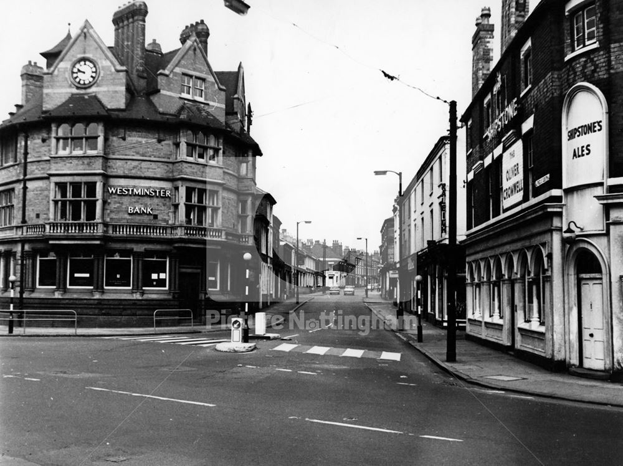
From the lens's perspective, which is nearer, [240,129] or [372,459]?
[372,459]

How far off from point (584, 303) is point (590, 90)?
549 cm

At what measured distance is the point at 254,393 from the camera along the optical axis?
11656 millimetres

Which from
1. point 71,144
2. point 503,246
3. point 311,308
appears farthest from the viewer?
point 311,308

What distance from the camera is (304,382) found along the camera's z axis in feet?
43.3

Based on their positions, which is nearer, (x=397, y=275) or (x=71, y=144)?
(x=71, y=144)

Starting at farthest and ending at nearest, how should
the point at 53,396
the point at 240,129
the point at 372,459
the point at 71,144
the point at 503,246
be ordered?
the point at 240,129 > the point at 71,144 > the point at 503,246 > the point at 53,396 > the point at 372,459

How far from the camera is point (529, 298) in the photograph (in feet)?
60.4

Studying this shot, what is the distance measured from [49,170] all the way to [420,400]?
27230 mm

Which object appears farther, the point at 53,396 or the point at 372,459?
the point at 53,396

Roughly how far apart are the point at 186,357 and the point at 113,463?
35.6 ft

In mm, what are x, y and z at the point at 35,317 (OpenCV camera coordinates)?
(-14635, 4481, 30672)

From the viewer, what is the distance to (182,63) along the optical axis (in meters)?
33.4

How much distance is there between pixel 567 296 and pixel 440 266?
1847cm

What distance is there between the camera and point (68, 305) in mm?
30875

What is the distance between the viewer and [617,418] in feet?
32.6

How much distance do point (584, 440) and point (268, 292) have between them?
4706 cm

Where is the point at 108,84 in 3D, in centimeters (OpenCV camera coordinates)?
(-1129, -825, 3206)

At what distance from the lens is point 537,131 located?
17.3 meters

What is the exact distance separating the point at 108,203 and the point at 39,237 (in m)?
4.13

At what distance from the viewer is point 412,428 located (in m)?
8.79

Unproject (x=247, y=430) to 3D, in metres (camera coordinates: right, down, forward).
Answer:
(-0.95, 2.90, 8.50)

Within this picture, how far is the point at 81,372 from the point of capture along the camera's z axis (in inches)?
554
